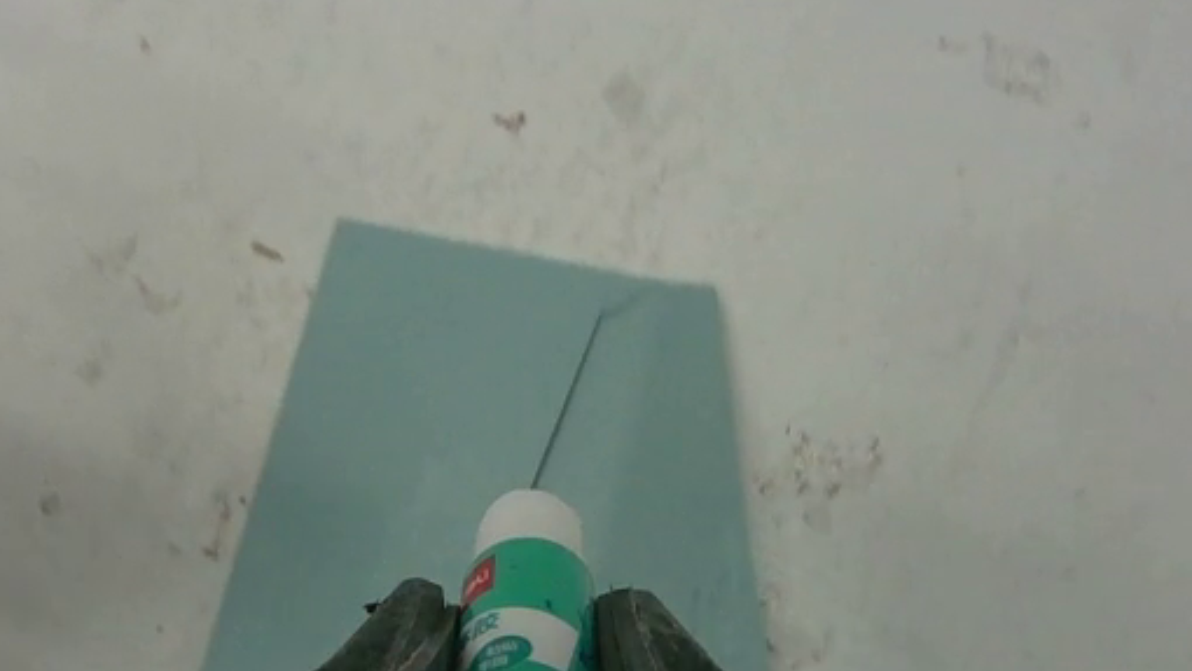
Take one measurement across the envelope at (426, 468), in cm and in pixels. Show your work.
Real size ≈ 15.0 cm
Edges: (257, 486), (734, 437)
Apparent size = √((734 - 257)² + (486 - 437)²) = 480 px
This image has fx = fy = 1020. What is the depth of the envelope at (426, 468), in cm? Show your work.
Distance from the camera = focal length · real size / apparent size = 1020 · 15.0 / 480 = 31.9 cm
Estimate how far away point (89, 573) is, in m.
0.327
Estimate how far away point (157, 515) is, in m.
0.327
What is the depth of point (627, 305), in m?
0.318
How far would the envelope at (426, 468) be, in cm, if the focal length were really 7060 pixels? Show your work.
Distance from the camera = focal length · real size / apparent size = 7060 · 15.0 / 480 = 220.6 cm
